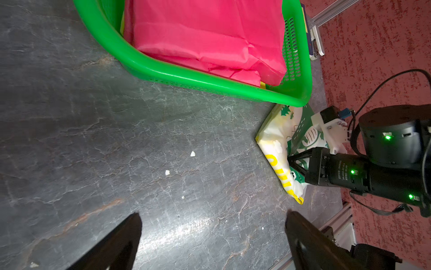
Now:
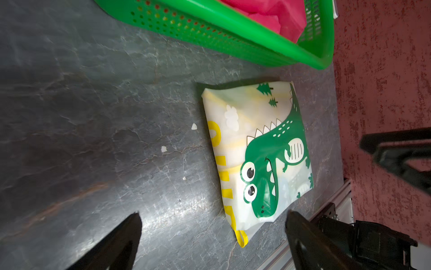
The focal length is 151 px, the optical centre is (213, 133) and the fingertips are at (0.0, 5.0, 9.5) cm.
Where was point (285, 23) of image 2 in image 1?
[267, 73]
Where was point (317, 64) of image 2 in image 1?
[294, 104]
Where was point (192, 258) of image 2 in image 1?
[187, 269]
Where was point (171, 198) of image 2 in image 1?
[172, 214]
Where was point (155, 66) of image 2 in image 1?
[163, 108]
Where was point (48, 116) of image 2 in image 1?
[87, 149]
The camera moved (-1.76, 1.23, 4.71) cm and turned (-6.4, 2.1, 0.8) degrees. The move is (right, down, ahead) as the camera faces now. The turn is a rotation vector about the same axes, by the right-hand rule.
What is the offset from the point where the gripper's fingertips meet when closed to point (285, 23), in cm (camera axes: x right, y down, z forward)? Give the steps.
Match in image 1: (267, 73)
Lens distortion: small, but non-square pixels can throw off triangulation
Depth by eye ≈ 21.2 cm
Right of the camera ≈ 10.1 cm
Down from the camera ≈ -14.4 cm
From the fingertips = (right, down, depth) − fingertips = (10.1, -14.4, 21.2) − (0.0, 5.0, 9.5) = (10.1, -19.4, 11.7) cm
Between the fingers? no
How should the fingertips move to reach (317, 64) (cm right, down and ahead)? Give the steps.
Match in image 1: (294, 104)
Lens distortion: small
With the camera's turn undone = (294, 104) rotated by (6.4, -2.1, -0.8) degrees = (289, 86)
Shift in x = 289 − 317 = -28 px
Pixels from centre = 289 − 213 = 76 px
Depth = (focal length × move right − pixels from centre × move ahead) / shift = (151 × (-1.76) − 76 × 4.71) / (-28) = (-265.76 − 357.96) / (-28) = -623.72 / (-28) = 22.3 cm
Right of the camera ≈ 15.3 cm
Down from the camera ≈ -9.5 cm
From the fingertips = (right, down, depth) − fingertips = (15.3, -9.5, 22.3) − (0.0, 5.0, 9.5) = (15.3, -14.5, 12.8) cm
Between the fingers? no
